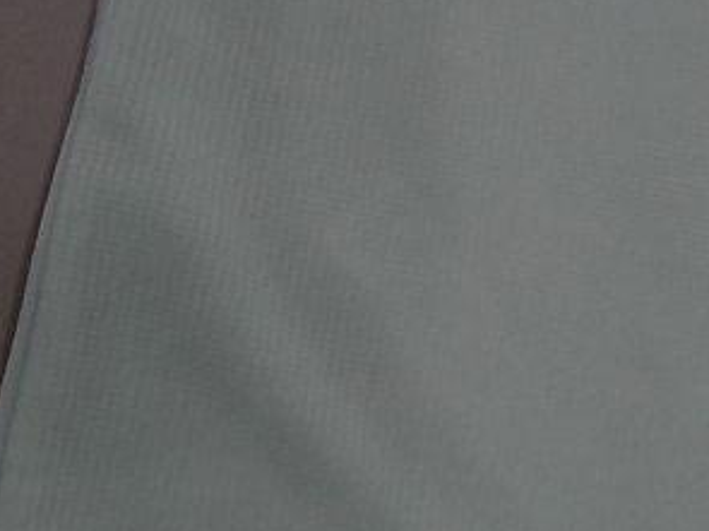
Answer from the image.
Measured from the camera, the point at (335,104) is 26.3 centimetres away.
Looking through the camera, the point at (58,438) is about 25.2 centimetres away.
Going straight from the point at (205,512) to the point at (693,344) covers 12.1 centimetres.
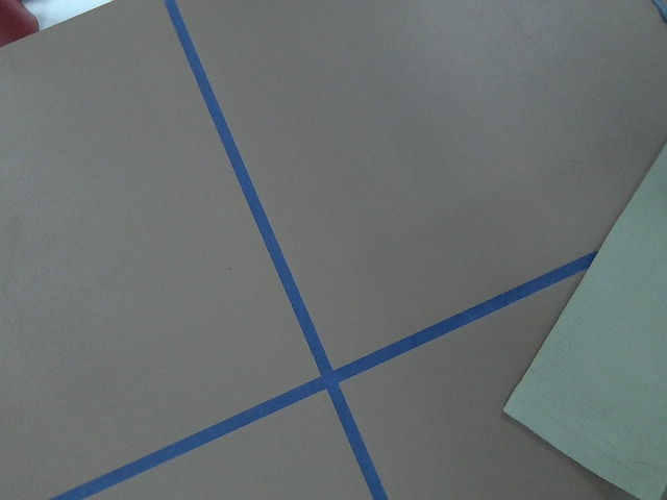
Measured from the camera, the point at (89,360) is 38.3 centimetres away.
Looking through the camera, the point at (271,31) is about 43.9 centimetres away.
Going straight from the point at (362,311) to the point at (89,360) covers 21.9 centimetres.
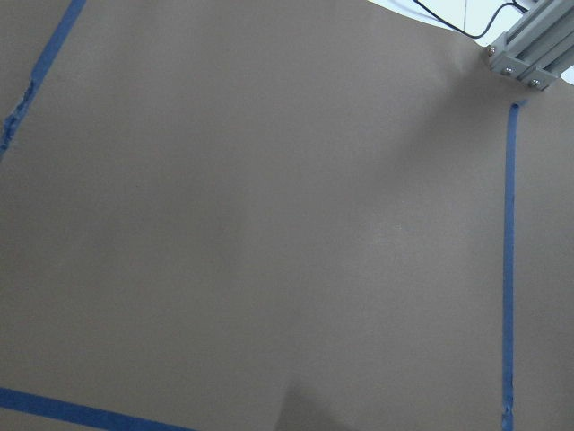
Measured from the camera, the point at (210,208) is 29.8 centimetres away.
Looking through the camera, the point at (403,134) is about 36.3 centimetres away.
Going straight from the point at (56,268) to the point at (157,327) covers 7.3 centimetres.
